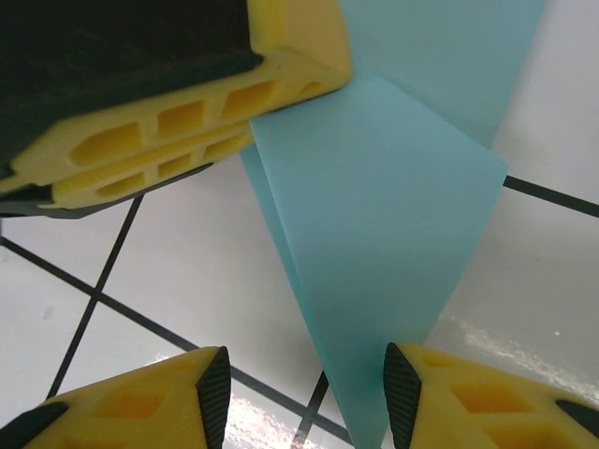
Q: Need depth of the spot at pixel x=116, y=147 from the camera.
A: about 0.056 m
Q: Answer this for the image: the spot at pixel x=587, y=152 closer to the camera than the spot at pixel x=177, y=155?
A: no
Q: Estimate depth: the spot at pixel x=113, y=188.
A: about 0.078 m
